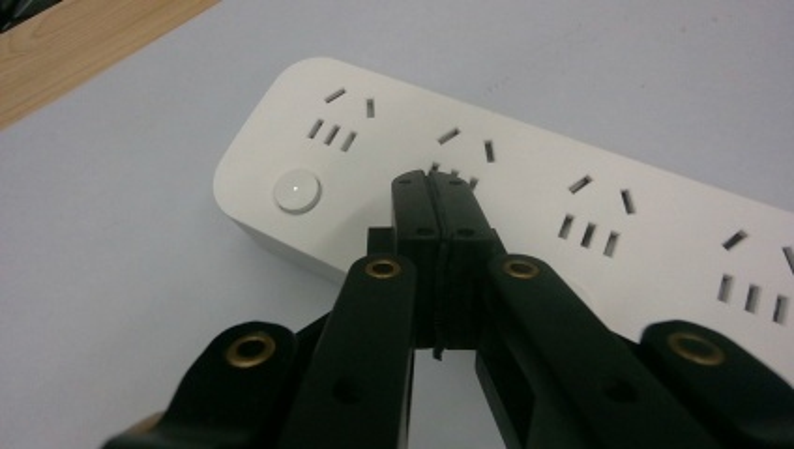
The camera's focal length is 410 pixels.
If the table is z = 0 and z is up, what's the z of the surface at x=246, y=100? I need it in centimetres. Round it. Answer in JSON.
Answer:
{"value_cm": 0}
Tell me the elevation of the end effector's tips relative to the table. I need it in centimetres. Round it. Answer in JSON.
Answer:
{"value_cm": 4}
